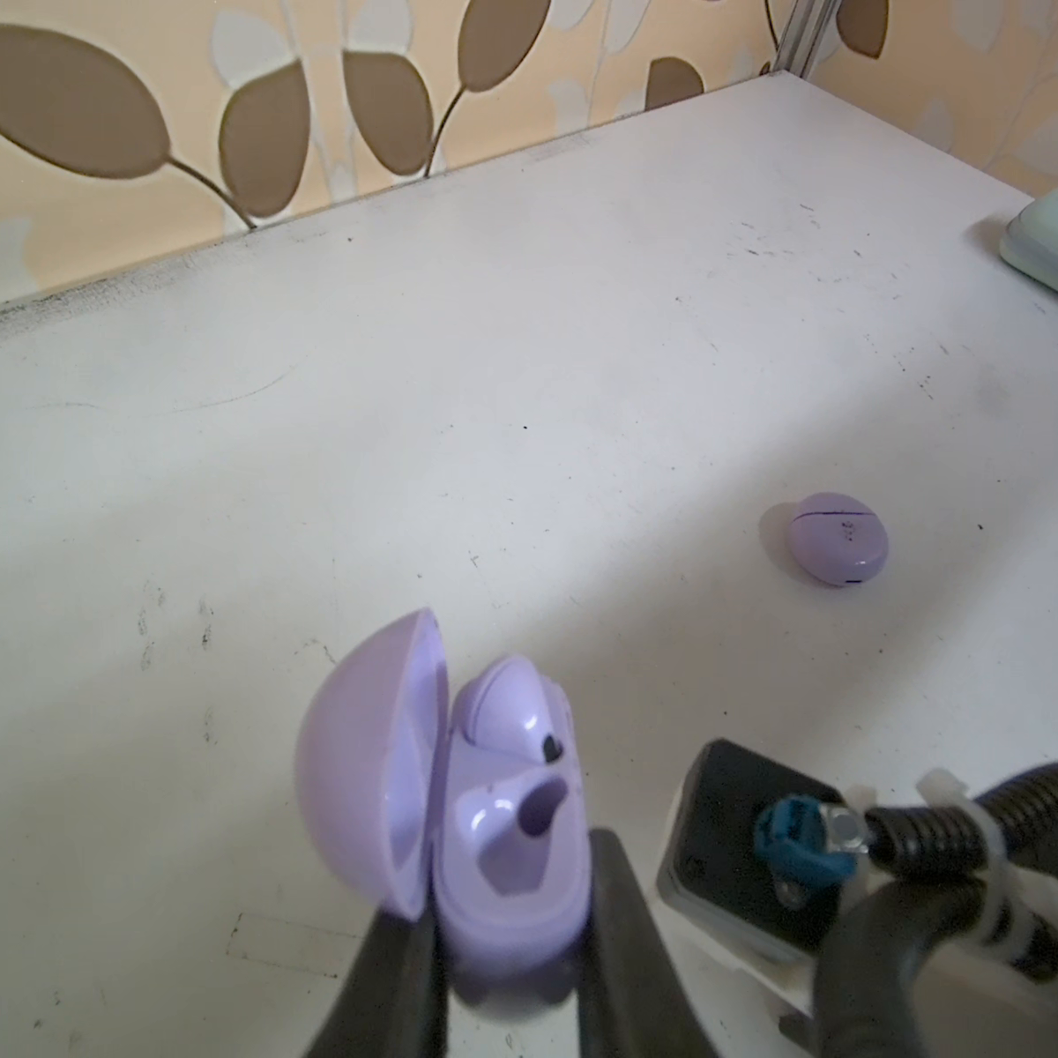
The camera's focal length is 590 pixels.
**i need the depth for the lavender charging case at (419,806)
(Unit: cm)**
7.9 cm

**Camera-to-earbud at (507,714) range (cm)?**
9.3 cm

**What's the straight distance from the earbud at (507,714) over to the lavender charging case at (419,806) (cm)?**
2.0 cm

